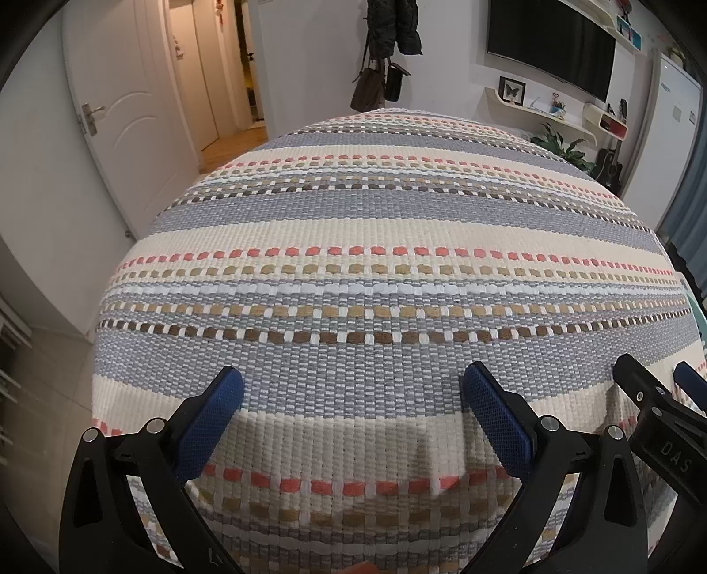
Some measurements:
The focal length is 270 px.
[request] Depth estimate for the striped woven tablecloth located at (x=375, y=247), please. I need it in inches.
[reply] 6.1
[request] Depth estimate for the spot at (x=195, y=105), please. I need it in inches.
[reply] 77.2
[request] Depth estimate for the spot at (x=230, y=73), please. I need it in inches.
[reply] 81.0
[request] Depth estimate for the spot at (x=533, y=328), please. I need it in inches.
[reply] 4.7
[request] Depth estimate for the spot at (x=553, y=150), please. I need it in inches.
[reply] 48.2
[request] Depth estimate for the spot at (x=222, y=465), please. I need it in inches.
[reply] 3.4
